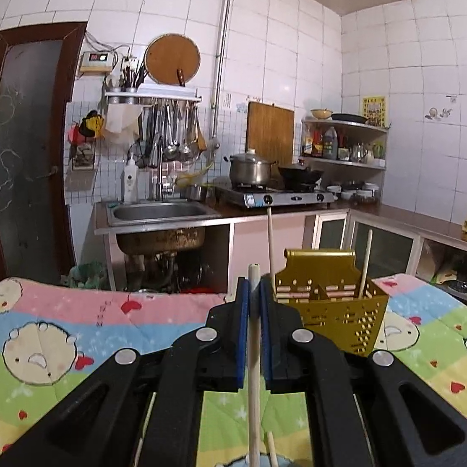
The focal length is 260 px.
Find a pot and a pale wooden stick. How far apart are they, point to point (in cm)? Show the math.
Pot: at (249, 169), depth ≈ 142.5 cm
Pale wooden stick: at (270, 438), depth ≈ 20.9 cm
Difference in the image plane ≈ 52.8 cm
Depth difference = 142.5 - 20.9 = 121.6 cm
Straight-line distance = √(difference in the image plane² + depth difference²) = √(52.8² + 121.6²) = 132.6 cm
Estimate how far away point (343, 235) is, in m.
1.740
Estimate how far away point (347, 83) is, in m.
2.188
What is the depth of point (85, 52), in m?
1.022
